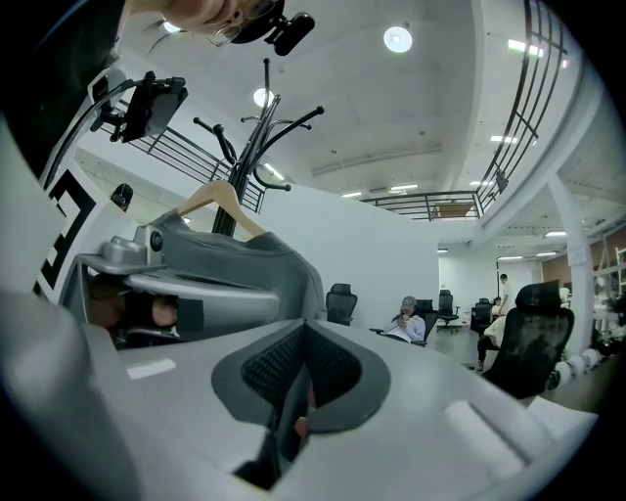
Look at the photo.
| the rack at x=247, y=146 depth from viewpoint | 0.34m |
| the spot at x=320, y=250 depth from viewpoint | 2.56m |
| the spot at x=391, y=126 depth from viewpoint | 3.41m |
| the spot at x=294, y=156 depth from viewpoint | 5.07m |
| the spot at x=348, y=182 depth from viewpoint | 6.12m |
